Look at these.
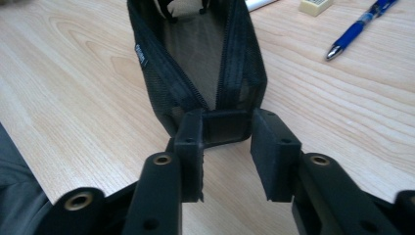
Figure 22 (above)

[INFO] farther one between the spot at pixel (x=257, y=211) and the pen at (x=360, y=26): the pen at (x=360, y=26)
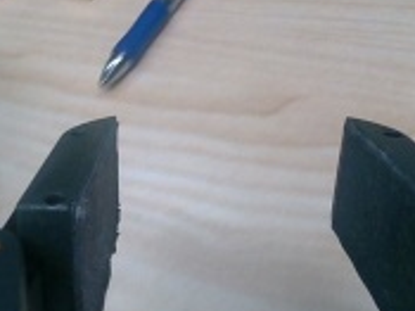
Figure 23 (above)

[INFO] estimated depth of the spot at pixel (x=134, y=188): 7.5 inches
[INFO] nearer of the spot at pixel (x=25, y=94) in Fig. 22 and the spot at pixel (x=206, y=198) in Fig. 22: the spot at pixel (x=206, y=198) in Fig. 22
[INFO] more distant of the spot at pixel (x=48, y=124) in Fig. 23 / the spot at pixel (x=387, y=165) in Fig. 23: the spot at pixel (x=48, y=124) in Fig. 23
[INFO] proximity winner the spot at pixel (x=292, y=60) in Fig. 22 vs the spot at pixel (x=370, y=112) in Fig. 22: the spot at pixel (x=370, y=112) in Fig. 22
